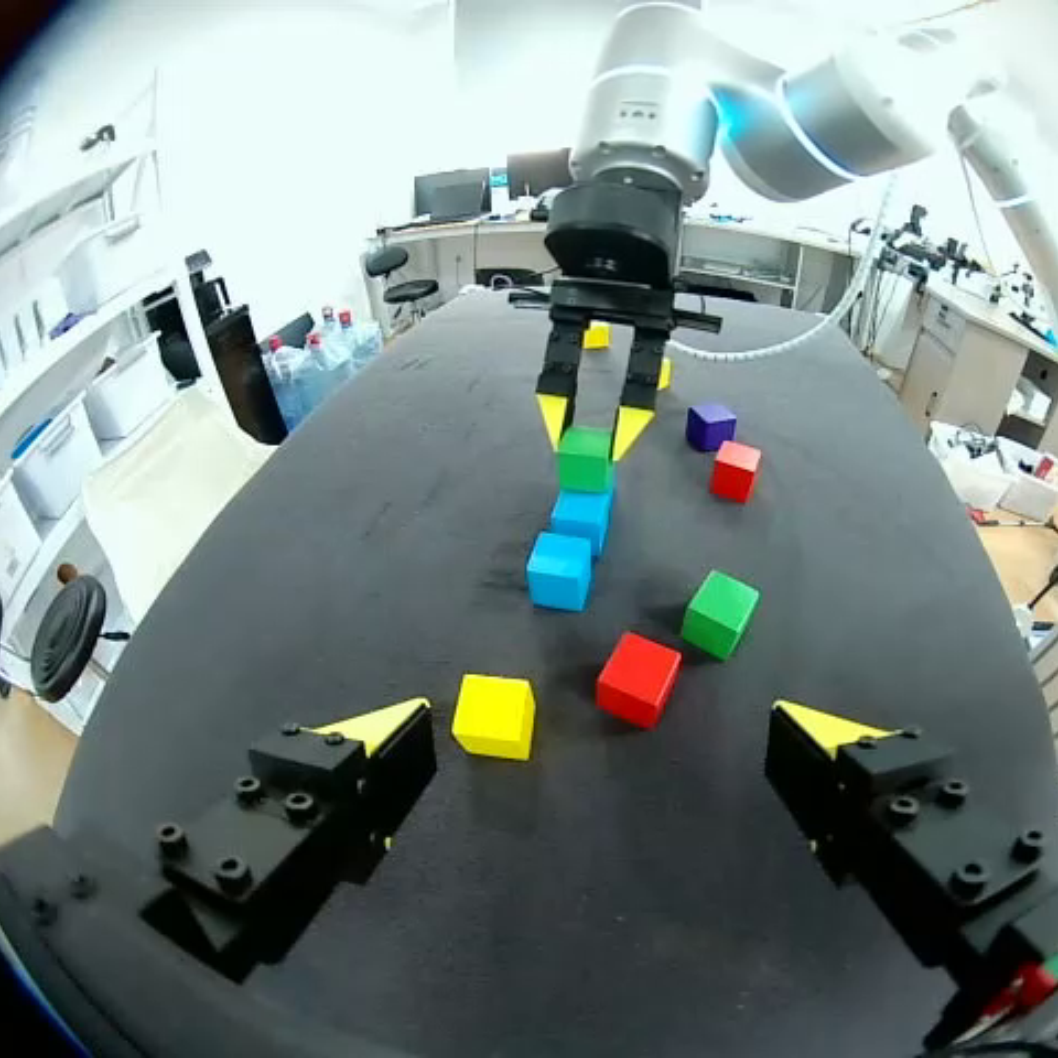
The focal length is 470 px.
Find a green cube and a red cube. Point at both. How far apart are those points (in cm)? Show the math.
Green cube: at (721, 607), depth ≈ 23.1 cm
Red cube: at (638, 673), depth ≈ 20.6 cm
Gap in the image plane ≈ 5.2 cm
Depth gap = 23.1 - 20.6 = 2.5 cm
Straight-line distance = sqrt(gap in the image plane^2 + depth gap^2) = sqrt(5.2^2 + 2.5^2) = 5.8 cm
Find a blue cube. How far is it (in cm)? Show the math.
Position in the image: (560, 560)
Opposite edges: (553, 608), (565, 536)
Span in the image = sqrt((565 - 553)^2 + (608 - 536)^2) = 73 px
Actual span ≈ 4.1 cm
Depth = focal length * actual span / span in the image = 470 * 4.1 / 73 = 26.4 cm
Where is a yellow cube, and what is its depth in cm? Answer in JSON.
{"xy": [492, 726], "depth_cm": 18.5}
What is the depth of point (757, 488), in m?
0.35
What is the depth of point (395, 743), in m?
0.08
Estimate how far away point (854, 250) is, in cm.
191.7
